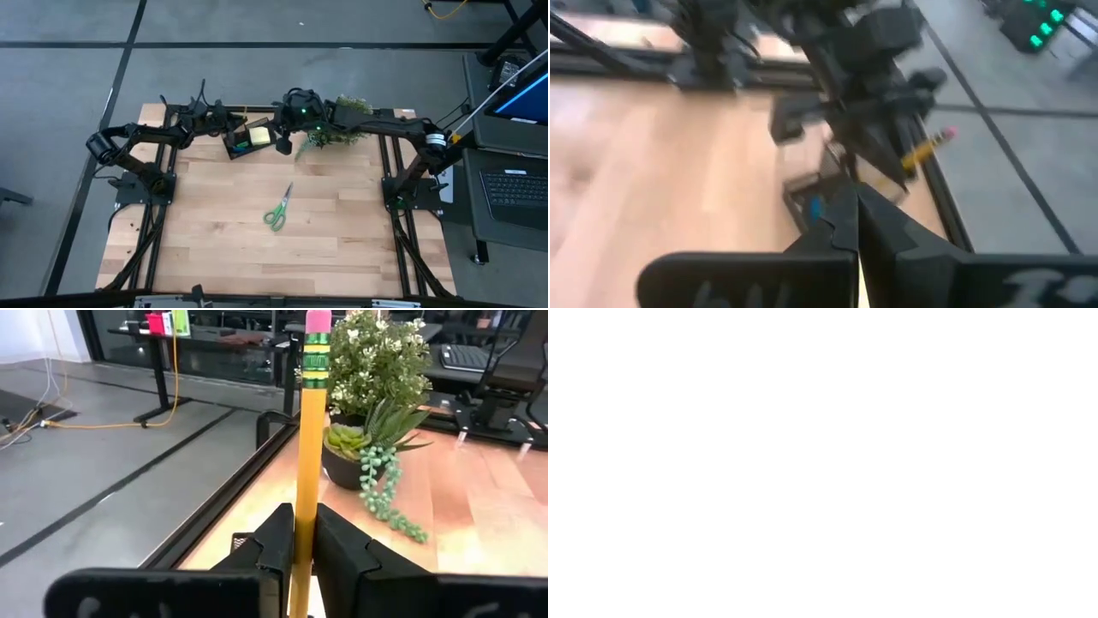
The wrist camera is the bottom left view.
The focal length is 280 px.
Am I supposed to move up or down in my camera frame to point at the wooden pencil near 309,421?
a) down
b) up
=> b) up
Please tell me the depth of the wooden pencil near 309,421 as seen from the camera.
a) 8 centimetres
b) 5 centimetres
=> a) 8 centimetres
